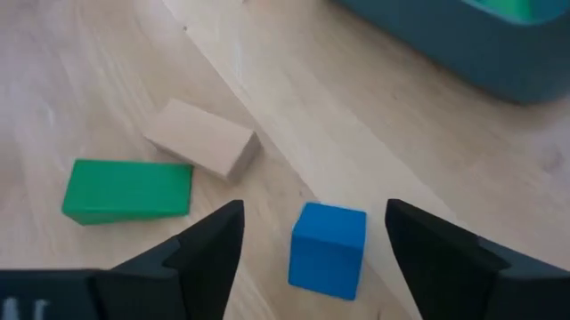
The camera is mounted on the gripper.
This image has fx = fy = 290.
Seen from my wrist camera, is the teal bin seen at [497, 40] above or below my line, and how far?
A. down: 6.1 cm
B. up: 6.1 cm
B
How should the jaws travel relative to themselves to get to the blue block seen at [329, 230]?
Right: 0.7 cm, down: 1.1 cm, forward: 0.3 cm.
Which way should I jog the tool to line it up with the tan block seen at [205, 139], left or right?
A. left
B. right
A
What lateral offset separates the green block seen at [119, 190] from the gripper's fingertips?
A. right: 9.6 cm
B. left: 9.6 cm
B
